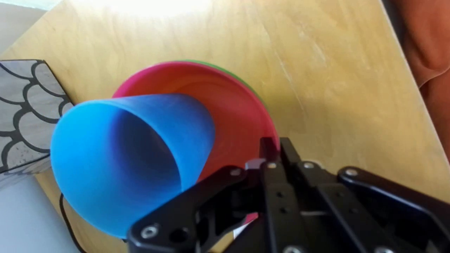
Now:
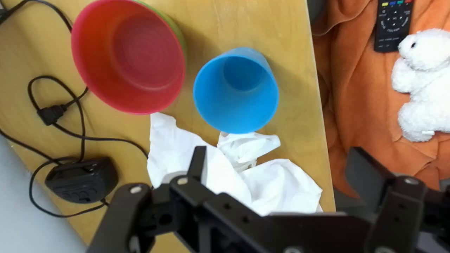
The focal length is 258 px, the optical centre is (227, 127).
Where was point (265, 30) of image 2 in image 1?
[362, 110]
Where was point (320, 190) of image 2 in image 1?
out of view
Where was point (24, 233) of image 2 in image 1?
out of view
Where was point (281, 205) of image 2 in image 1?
out of view
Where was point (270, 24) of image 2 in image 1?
[367, 103]
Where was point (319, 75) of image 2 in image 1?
hidden
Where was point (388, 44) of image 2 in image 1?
out of view
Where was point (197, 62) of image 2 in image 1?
hidden
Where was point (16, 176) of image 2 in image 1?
out of view
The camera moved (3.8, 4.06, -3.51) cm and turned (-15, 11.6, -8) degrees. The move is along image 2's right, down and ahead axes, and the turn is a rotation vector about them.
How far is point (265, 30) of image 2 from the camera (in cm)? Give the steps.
In image 1: (362, 110)
Lens distortion: small
With the camera's turn undone = (362, 110) rotated by (15, -11.6, 8) degrees = (311, 59)
Shift in x = 311 - 265 = 46 px
Pixels from centre = 311 - 227 = 84 px
Depth = (focal length · move right - pixels from centre · move ahead) / shift = (258 · 3.8 - 84 · (-3.51)) / 46 = (980.4 - (-294.84)) / 46 = 1275.24 / 46 = 27.7 cm
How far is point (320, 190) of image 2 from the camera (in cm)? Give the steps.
In image 1: out of view, so can't triangulate
Depth ≈ 36.6 cm
